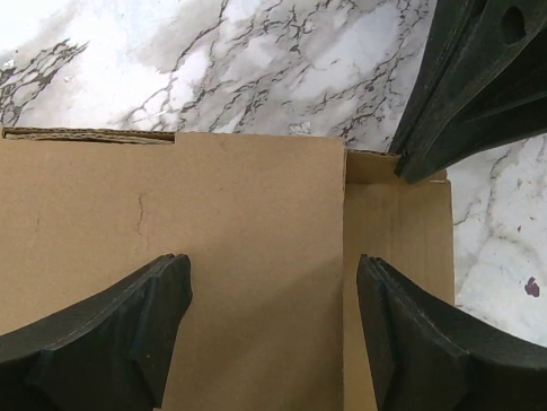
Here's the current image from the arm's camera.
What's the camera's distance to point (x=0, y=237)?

Roughly 153 mm

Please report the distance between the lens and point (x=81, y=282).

Roughly 152 mm

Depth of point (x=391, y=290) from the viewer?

Roughly 107 mm

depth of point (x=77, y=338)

Roughly 79 mm

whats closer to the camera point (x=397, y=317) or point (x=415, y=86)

Point (x=397, y=317)

